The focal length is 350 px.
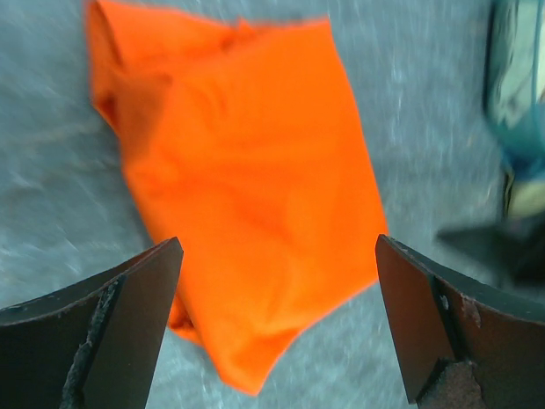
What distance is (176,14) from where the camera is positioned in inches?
8.41

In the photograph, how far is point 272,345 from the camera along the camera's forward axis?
0.830 ft

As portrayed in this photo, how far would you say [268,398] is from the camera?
0.918ft

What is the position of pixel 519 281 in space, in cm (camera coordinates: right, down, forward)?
(20.5, 6.4, 27.8)

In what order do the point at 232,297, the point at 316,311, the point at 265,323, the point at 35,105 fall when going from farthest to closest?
the point at 316,311, the point at 265,323, the point at 232,297, the point at 35,105

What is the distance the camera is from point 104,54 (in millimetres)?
191

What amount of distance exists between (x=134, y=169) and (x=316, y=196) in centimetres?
12.8

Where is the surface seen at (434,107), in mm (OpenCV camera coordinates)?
(210, -125, 438)

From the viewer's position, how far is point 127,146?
18.4cm

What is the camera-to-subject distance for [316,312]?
27.2 cm

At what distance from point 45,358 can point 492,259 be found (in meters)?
0.310

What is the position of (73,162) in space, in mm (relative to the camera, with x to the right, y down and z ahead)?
(-109, -23, 190)

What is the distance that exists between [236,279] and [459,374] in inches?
6.28

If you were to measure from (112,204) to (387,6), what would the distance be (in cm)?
34.7

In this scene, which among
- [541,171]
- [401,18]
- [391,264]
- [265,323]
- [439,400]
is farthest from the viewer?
[541,171]

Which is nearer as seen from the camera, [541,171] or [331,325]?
[331,325]

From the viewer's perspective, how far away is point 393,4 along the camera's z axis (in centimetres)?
37.4

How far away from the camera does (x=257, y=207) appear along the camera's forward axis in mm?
230

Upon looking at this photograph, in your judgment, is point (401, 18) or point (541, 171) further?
point (541, 171)

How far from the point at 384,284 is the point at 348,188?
0.142 m

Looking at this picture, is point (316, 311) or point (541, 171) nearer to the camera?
point (316, 311)

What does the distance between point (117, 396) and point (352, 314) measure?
0.935 ft

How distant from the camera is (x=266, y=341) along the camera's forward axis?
24.9cm
